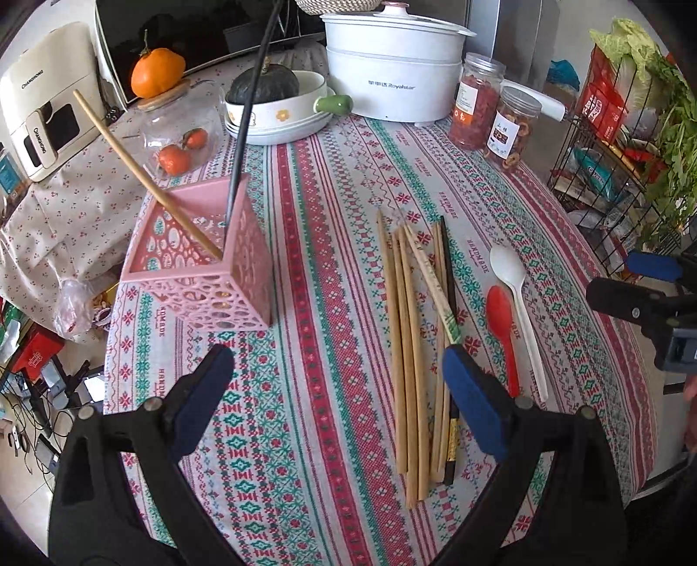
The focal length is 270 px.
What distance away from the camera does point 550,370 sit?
166mm

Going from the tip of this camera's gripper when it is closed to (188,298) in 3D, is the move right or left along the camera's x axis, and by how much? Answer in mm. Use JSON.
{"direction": "left", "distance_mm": 93}

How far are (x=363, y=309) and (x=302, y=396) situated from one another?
0.08 meters

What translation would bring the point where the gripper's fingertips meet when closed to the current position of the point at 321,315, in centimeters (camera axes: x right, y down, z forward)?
(-1.2, -0.2, 8.1)

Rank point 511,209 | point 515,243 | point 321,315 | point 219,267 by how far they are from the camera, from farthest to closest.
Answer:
point 511,209, point 515,243, point 321,315, point 219,267

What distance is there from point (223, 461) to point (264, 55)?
0.898ft

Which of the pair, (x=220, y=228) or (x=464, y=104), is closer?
(x=220, y=228)

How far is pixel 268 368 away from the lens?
18.8cm

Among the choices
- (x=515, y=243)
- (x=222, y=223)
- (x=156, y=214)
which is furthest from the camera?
(x=515, y=243)

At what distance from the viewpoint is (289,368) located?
0.617 ft

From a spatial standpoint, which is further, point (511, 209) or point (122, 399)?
point (511, 209)

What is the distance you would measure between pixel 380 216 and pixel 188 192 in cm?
17.8

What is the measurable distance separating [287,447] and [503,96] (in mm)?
428

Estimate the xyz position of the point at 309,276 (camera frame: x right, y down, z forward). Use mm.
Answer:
(-23, 2, 230)

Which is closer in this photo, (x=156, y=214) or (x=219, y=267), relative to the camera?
(x=219, y=267)

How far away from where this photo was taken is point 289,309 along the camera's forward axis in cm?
21.5

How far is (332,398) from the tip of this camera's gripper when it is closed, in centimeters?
7.0

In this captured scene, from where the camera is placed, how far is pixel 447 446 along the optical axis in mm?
146

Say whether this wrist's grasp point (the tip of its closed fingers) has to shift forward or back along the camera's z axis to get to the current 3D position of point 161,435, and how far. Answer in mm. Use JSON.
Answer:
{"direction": "back", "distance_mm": 76}

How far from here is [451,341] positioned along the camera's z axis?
0.606 ft

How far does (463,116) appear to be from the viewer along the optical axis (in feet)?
0.97

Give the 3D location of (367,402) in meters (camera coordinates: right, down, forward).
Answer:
(0.022, 0.091, 0.173)

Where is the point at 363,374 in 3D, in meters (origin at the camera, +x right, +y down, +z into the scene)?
(0.019, 0.073, 0.184)

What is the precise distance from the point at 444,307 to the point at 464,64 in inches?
12.52

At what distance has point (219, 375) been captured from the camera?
0.09 meters

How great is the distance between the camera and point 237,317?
0.18 metres

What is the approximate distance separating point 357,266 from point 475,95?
282 mm
